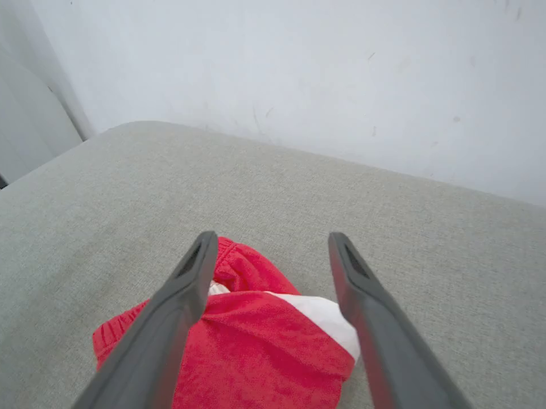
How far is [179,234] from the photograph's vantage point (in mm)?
311

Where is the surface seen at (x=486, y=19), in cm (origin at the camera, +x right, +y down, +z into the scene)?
(28.0, -24.3, 35.3)

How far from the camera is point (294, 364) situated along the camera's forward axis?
180 millimetres

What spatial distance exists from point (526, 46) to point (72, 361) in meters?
0.61

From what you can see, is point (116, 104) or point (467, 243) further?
point (116, 104)

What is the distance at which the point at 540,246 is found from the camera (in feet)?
0.95

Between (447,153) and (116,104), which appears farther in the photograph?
(116,104)

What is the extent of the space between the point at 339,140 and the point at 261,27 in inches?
10.04

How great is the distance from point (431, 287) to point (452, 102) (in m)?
0.33

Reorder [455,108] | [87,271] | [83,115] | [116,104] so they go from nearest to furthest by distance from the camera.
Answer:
1. [87,271]
2. [455,108]
3. [116,104]
4. [83,115]

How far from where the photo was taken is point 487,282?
0.837 ft

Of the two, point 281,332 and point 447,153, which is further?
point 447,153

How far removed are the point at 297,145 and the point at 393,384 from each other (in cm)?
59.8

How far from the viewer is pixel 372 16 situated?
0.41 metres

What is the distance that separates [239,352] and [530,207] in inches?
15.68

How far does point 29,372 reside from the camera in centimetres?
22.6

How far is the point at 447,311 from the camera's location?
234 mm

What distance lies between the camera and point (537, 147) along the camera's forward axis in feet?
1.36

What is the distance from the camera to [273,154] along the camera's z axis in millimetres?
459

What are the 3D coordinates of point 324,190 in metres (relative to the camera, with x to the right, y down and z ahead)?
(0.067, -0.019, 0.369)

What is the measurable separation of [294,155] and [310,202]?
135mm

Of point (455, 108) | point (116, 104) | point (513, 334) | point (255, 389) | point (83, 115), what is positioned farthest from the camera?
point (83, 115)

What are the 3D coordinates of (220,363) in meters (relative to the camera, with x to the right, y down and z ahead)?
(-0.033, 0.102, 0.179)
